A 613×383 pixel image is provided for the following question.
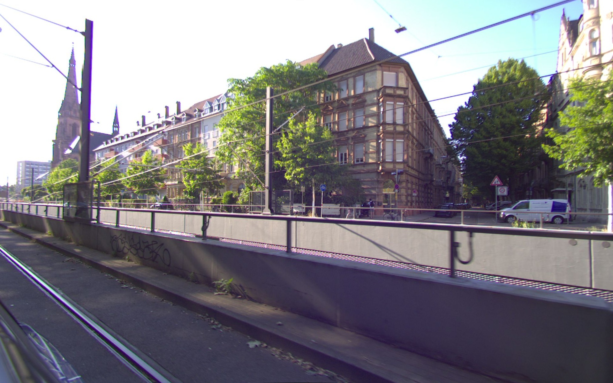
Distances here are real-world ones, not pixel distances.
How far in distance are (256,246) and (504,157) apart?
35.0 metres

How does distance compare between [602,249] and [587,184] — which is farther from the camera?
[587,184]

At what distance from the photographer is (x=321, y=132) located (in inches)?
1089

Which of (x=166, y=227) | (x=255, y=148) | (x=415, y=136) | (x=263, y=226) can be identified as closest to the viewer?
(x=263, y=226)

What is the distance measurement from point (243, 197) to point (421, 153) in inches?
984

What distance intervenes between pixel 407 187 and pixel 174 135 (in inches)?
1775

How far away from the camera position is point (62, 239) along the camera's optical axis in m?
10.6

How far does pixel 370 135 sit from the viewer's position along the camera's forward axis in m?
33.4

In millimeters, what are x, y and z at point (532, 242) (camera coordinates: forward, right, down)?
(8698, 6304, 1388)

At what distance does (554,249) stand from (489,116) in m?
34.3

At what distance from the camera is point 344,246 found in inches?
499

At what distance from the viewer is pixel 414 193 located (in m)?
36.1

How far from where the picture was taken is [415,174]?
132 ft

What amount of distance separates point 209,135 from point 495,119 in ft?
134

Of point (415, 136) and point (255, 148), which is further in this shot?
point (415, 136)

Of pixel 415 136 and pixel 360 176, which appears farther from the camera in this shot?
pixel 415 136

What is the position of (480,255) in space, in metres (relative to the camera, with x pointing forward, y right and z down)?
(9.53, 5.33, 1.89)

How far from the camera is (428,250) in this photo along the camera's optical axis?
10506mm

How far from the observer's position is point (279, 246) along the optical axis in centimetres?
1495

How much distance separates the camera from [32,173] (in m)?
57.2

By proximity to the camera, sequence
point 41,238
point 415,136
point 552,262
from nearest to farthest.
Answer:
point 552,262
point 41,238
point 415,136

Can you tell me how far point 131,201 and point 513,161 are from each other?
2650 inches

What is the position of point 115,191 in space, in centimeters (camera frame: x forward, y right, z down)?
(5766, -3367, 20)
